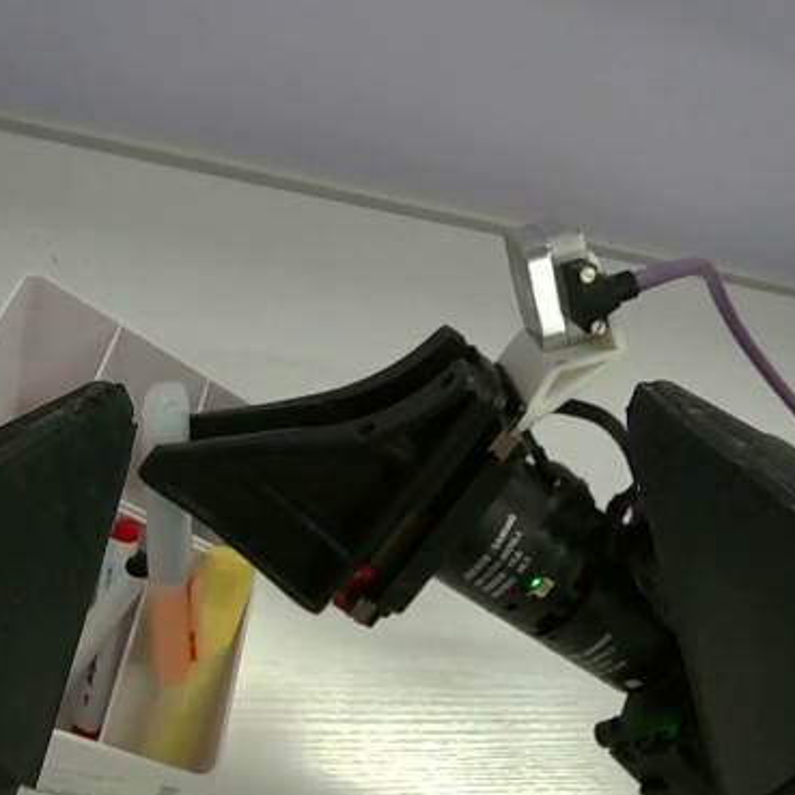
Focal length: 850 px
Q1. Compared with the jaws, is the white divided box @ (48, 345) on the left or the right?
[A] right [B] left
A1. B

